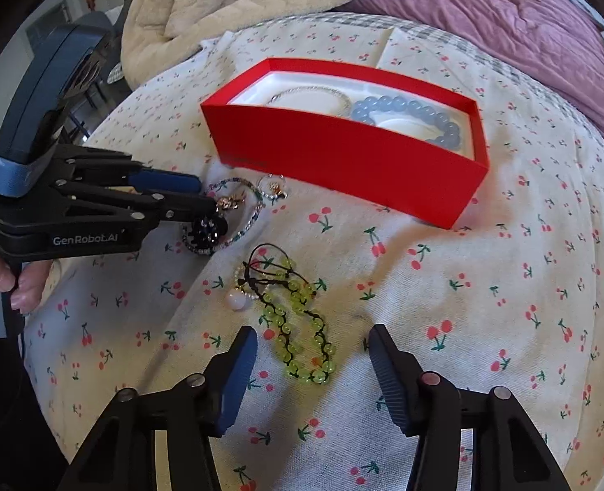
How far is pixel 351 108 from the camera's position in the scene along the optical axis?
6.10 inches

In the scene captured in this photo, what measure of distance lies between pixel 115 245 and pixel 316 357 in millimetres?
109

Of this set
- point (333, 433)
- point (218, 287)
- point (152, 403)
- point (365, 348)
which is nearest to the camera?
point (152, 403)

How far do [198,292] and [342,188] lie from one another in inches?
4.29

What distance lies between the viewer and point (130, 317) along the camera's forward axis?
133mm

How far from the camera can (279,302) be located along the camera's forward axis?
0.431ft

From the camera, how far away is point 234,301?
0.438 feet

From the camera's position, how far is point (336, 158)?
0.141 meters

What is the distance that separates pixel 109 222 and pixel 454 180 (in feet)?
0.544

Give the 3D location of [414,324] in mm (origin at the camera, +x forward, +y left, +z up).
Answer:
(114, -56, -39)

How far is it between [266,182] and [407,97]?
0.125 meters

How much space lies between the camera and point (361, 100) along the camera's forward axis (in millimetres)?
162

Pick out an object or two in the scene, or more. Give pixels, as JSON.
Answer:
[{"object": "yellow-green bracelet", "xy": [300, 326]}]

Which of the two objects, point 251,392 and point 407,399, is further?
point 251,392

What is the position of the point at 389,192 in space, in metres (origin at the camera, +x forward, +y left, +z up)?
(0.145, -0.052, 0.032)

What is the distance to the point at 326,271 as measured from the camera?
0.445 feet

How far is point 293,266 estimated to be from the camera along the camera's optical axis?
14.0 centimetres

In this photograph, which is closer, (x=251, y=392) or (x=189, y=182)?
(x=251, y=392)
